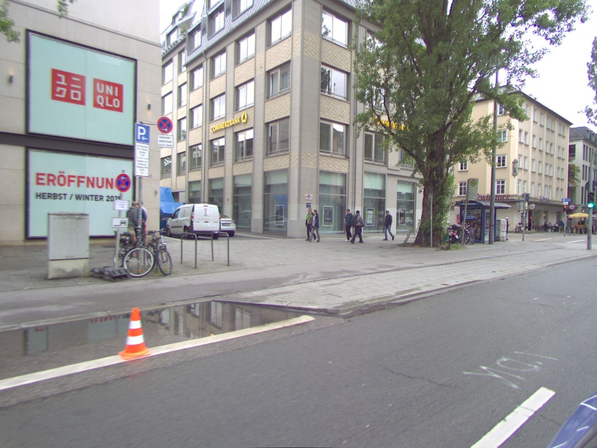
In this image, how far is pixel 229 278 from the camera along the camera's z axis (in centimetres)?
857

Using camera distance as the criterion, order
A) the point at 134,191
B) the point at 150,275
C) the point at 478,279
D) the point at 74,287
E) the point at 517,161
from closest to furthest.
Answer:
the point at 74,287 < the point at 150,275 < the point at 478,279 < the point at 134,191 < the point at 517,161

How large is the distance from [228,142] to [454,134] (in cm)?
1636

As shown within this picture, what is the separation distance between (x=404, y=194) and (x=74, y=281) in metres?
26.3

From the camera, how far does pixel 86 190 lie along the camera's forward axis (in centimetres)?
1465

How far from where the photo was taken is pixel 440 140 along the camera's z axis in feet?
58.7

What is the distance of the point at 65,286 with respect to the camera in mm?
7167

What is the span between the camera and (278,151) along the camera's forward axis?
2376 cm

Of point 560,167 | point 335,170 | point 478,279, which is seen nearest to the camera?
point 478,279

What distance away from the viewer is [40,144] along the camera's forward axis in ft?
44.7

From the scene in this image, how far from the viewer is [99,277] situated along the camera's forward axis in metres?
8.14

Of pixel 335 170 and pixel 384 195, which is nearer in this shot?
pixel 335 170

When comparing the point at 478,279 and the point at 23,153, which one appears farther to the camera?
the point at 23,153

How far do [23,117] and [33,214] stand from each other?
338cm

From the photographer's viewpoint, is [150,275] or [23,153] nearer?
[150,275]

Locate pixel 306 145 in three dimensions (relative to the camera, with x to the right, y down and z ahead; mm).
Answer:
(458, -4555, 22127)

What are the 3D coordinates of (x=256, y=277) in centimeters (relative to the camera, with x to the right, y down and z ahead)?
(-98, 121, 863)

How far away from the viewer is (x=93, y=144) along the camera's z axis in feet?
48.5

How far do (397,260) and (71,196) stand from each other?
41.0ft

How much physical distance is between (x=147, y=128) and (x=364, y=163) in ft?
61.3

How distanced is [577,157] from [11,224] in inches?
3008

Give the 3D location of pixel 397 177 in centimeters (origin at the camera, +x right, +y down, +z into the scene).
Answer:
(766, -342, 2853)

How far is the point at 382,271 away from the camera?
10.1 meters
